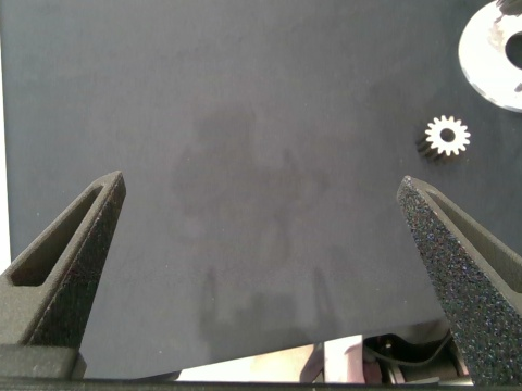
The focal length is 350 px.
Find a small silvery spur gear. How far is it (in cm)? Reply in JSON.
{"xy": [444, 140], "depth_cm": 35.8}
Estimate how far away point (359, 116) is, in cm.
38.8
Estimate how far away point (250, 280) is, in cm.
36.0
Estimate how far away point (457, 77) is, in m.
0.387
